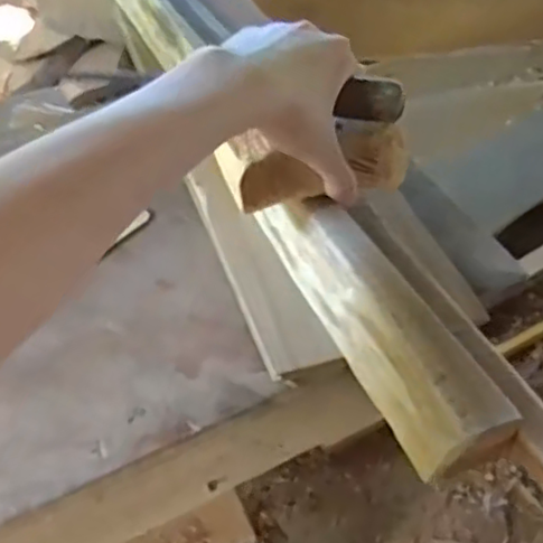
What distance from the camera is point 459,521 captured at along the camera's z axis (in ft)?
3.957

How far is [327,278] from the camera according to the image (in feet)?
1.576

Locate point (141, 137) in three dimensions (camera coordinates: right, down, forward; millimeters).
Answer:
(-62, -64, 344)

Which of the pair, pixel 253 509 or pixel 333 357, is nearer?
pixel 333 357

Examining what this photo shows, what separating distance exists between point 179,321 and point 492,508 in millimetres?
894

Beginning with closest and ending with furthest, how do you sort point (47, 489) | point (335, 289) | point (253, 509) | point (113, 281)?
1. point (47, 489)
2. point (335, 289)
3. point (113, 281)
4. point (253, 509)

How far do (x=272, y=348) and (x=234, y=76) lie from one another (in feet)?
0.598

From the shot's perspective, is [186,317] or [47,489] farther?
[186,317]

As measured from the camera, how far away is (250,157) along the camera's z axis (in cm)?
47.8

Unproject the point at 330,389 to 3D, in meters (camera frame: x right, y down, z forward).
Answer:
(0.041, 0.081, 0.510)

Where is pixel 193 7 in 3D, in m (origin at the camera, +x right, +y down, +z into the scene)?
(-0.079, -0.266, 0.720)

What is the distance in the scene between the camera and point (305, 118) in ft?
1.413

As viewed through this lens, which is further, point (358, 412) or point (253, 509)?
point (253, 509)

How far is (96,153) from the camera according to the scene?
326 mm

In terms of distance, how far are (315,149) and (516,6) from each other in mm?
1932

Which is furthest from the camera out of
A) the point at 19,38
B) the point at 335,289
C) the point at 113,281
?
the point at 19,38

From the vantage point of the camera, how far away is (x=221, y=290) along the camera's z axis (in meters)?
0.524

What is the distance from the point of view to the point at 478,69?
1899 mm

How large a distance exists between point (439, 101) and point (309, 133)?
1.417 meters

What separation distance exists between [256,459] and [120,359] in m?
0.124

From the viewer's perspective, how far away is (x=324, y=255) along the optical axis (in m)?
0.487

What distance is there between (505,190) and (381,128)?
1.108m

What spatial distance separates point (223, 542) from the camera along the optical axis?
1.684 feet
